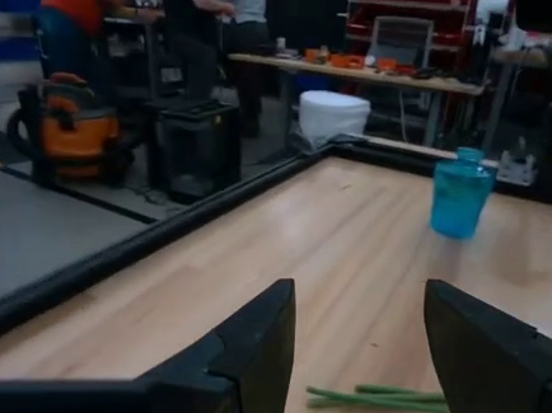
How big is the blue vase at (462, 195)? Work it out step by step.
Actual size: about 10.5 cm
Edge pixels: (459, 237), (466, 147)
Size in the image = sqrt((466 - 459)^2 + (237 - 147)^2) = 90 px
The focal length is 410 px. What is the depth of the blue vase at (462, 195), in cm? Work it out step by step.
Distance = focal length * actual size / size in the image = 410 * 10.5 / 90 = 47.8 cm
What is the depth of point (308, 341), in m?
0.31
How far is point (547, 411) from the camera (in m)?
0.06
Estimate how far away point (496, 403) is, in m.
0.07
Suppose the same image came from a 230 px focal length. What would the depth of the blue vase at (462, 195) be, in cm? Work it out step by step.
Distance = focal length * actual size / size in the image = 230 * 10.5 / 90 = 26.8 cm
